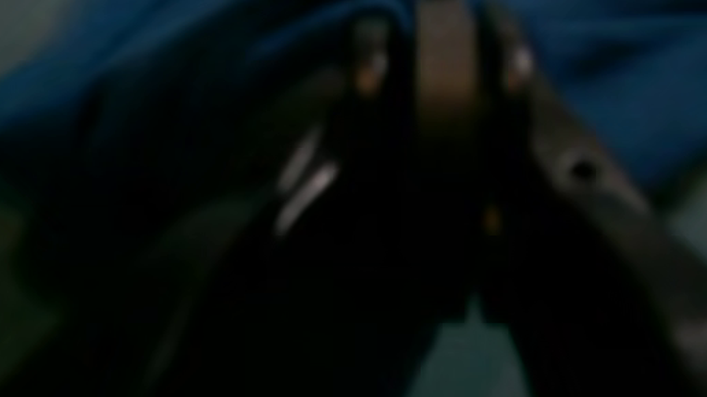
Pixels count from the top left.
real distance the point at 622,71 to the point at 33,279 - 23 centimetres
real distance the point at 11,322 to the point at 598,29 - 24 centimetres
real distance the point at 7,33 to the point at 589,54 - 22 centimetres
sensor-to-point at 11,322 distance - 27 centimetres
measured depth of the point at 589,54 - 29 centimetres
the point at 7,33 distance from lens - 28 centimetres
camera-to-point at 33,279 distance - 27 centimetres
